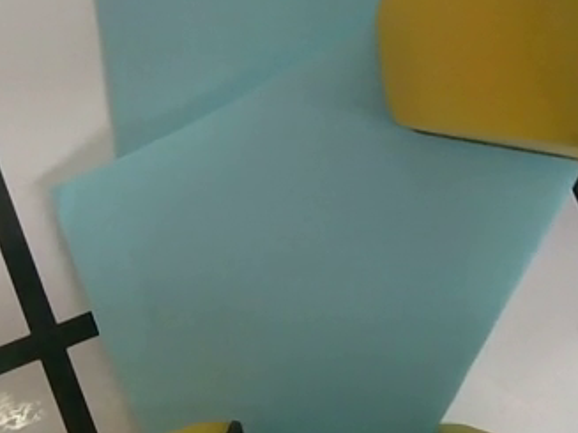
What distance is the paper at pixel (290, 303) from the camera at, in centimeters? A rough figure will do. The camera is 11 cm from the paper at pixel (290, 303).
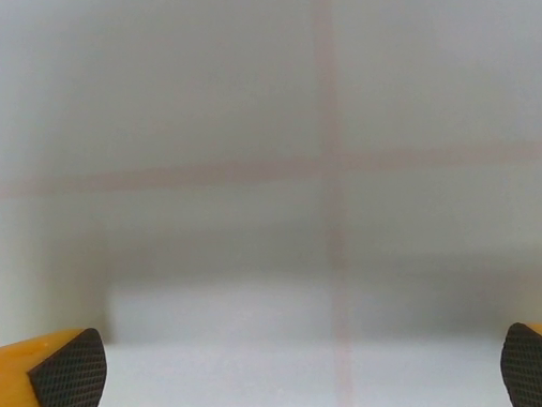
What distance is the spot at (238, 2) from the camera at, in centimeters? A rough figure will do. The camera is 8 cm from the spot at (238, 2).
